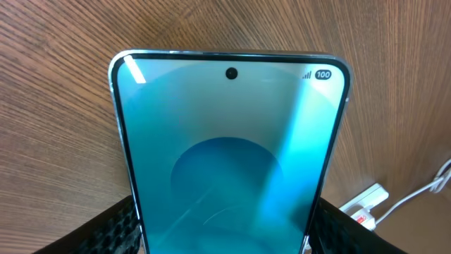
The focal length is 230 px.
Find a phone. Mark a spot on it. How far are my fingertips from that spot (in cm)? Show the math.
Where the fingertips would meet: pixel (223, 208), depth: about 9.5 cm
Phone: pixel (229, 116), depth: about 6.9 cm
Forward = object depth - fingertip depth = 6.9 - 9.5 = -2.6 cm
Right of the fingertips: about 0.2 cm
Down from the fingertips: about -3.7 cm
Distance = sqrt(forward^2 + right^2 + down^2) = sqrt((-2.6)^2 + 0.2^2 + (-3.7)^2) = 4.5 cm
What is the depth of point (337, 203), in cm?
44.2
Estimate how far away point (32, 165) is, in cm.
14.6
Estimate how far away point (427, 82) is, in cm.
27.6
